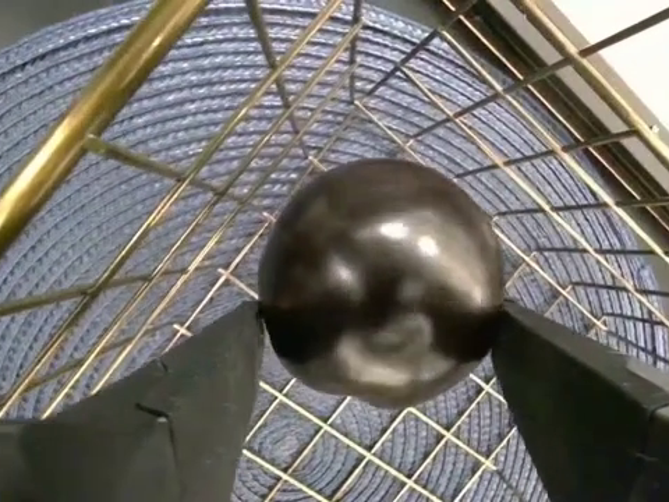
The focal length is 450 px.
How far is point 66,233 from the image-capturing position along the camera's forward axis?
0.17 meters

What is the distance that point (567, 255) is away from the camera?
0.21 metres

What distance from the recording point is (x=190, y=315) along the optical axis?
187 millimetres

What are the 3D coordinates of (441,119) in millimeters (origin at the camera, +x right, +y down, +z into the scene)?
(45, -56, 190)

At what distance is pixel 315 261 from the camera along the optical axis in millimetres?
90

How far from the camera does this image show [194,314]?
0.19 m

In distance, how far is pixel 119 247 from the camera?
0.18 metres

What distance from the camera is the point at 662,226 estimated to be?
0.21 meters

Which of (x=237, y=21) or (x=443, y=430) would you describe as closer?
(x=237, y=21)

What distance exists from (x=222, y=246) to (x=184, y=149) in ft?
0.13

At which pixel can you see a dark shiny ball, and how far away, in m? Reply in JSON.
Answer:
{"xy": [381, 283], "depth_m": 0.087}

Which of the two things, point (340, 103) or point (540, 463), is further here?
point (340, 103)

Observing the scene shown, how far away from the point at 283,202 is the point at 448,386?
0.11 metres

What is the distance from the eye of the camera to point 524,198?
0.657 ft

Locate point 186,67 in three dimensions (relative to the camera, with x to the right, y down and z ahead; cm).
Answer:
(-5.7, -7.0, 17.3)

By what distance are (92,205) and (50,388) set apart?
75mm

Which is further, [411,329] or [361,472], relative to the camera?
[361,472]

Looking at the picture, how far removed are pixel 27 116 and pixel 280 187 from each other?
0.10m
